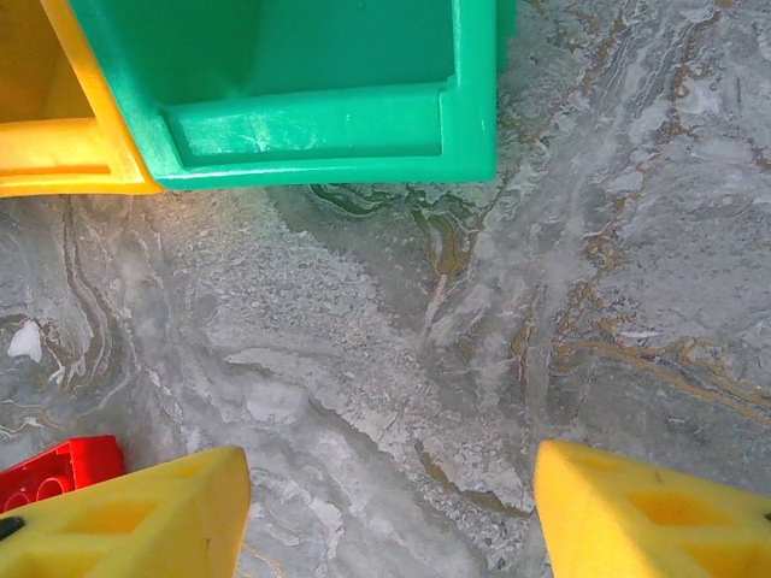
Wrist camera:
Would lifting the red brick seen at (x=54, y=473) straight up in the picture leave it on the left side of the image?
yes

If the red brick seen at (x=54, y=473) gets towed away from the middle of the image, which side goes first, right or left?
left

